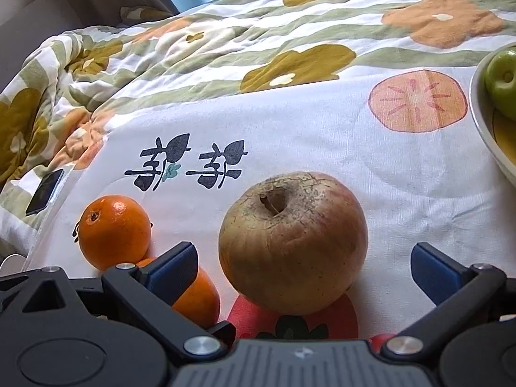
Could you tell me the width of the large brownish apple at (293, 237), in centimeters? No need to be exact. Leave out the unit.
Answer: 7
Estimate the camera's range to the large brownish apple at (293, 237). [centimeters] No need to be exact. Leave out the unit.
Answer: 14
Find the distance between the tangerine at (113, 225) and the camera. [centimeters] No need to be exact. Leave out the unit.
Answer: 21
